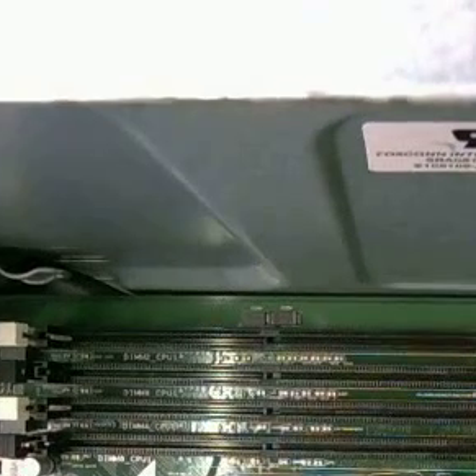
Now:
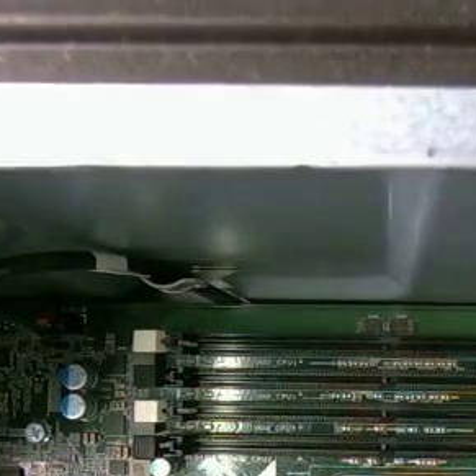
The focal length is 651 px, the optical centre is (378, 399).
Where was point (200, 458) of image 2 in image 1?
[76, 458]
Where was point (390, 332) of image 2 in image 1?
[273, 325]
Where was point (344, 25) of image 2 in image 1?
out of view
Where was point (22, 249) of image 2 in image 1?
out of view
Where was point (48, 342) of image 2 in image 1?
out of view
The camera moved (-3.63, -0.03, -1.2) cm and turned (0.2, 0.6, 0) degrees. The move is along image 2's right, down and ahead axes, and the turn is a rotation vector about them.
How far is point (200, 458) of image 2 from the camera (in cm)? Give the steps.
Match in image 1: (76, 458)
Lens distortion: small
Without the rotation = (76, 458) rotated by (-0.2, -0.6, 0) degrees = (68, 461)
Parallax in x = 68 − 200 = -132 px
Pixels from centre = 68 − 378 = -310 px
Depth = (focal length × move right − pixels from centre × move ahead) ÷ parallax = (651 × (-3.63) − (-310) × (-1.2)) ÷ (-132) = (-2363.13 − 372) ÷ (-132) = -2735.13 ÷ (-132) = 20.7 cm
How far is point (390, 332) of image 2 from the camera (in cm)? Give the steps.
Match in image 1: (273, 325)
Lens distortion: small
Without the rotation = (273, 325) rotated by (-0.2, -0.6, 0) degrees = (266, 327)
Parallax in x = 266 − 390 = -124 px
Pixels from centre = 266 − 378 = -112 px
Depth = (focal length × move right − pixels from centre × move ahead) ÷ parallax = (651 × (-3.63) − (-112) × (-1.2)) ÷ (-124) = (-2363.13 − 134.4) ÷ (-124) = -2497.53 ÷ (-124) = 20.1 cm
